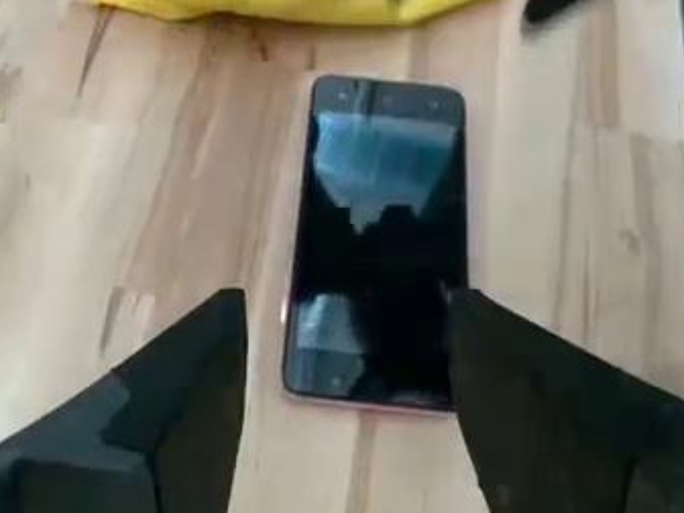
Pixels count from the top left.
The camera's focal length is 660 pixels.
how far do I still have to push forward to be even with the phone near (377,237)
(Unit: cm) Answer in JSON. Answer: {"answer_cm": 15.9}
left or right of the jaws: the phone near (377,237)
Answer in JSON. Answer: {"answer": "right"}
